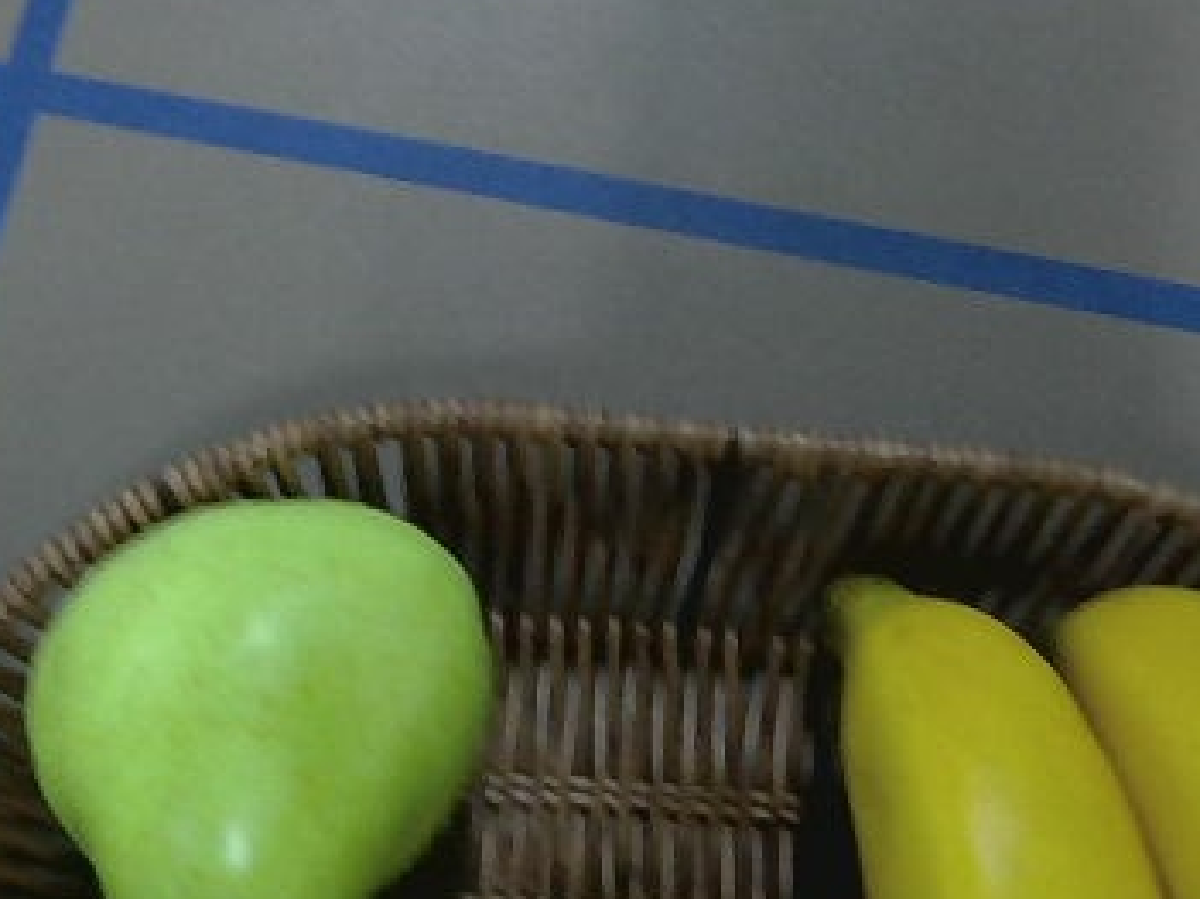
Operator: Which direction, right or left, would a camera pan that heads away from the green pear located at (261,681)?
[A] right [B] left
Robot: A
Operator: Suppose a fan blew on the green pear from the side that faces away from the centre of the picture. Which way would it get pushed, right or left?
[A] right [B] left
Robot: A
